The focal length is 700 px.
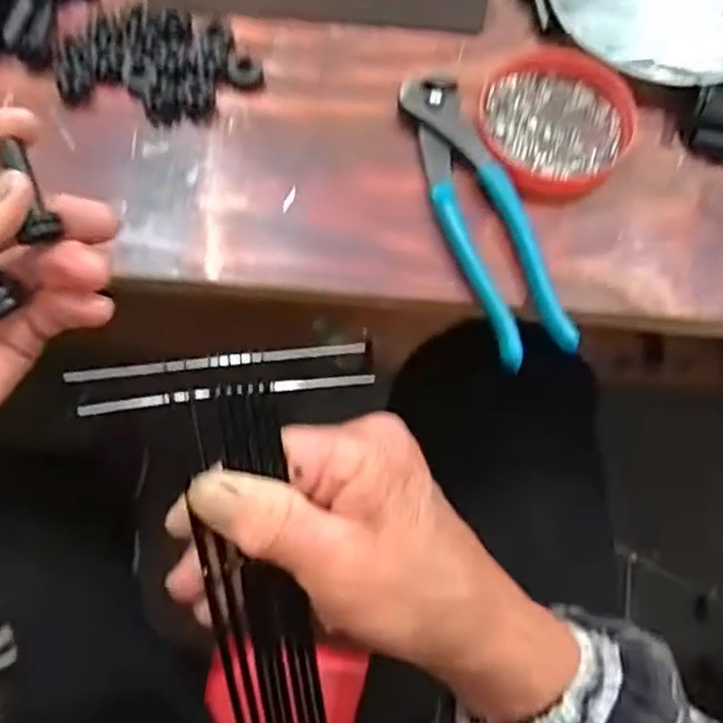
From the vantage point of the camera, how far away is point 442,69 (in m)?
0.387

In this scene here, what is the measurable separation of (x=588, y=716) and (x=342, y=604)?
0.096 meters

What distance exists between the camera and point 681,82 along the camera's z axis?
14.87 inches

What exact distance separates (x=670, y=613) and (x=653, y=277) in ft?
2.694

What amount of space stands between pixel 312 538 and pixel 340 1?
0.320 m

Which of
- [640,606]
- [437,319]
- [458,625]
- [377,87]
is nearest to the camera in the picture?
[458,625]

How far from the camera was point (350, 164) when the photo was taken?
37.0 cm

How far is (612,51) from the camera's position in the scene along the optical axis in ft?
1.266

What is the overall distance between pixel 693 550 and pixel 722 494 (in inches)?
4.89

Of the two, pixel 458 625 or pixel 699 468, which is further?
pixel 699 468

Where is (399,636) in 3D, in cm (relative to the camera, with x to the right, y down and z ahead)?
(1.2, 8.9, 22.5)

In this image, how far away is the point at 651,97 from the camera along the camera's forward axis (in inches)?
15.24

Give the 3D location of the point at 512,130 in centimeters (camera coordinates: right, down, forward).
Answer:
(8.1, -12.4, 37.3)

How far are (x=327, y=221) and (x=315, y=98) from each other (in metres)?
0.073

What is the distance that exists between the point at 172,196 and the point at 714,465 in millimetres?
1209

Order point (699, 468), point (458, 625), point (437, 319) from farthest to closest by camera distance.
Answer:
point (699, 468) → point (437, 319) → point (458, 625)

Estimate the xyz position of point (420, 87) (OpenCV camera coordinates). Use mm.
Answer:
(31, -145, 368)

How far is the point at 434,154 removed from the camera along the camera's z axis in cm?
36.5

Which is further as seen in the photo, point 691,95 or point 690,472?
point 690,472

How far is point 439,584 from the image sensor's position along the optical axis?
0.226 metres

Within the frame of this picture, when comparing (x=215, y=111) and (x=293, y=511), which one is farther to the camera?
(x=215, y=111)

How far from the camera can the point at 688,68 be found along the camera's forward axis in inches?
14.97

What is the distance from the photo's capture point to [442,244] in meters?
0.351
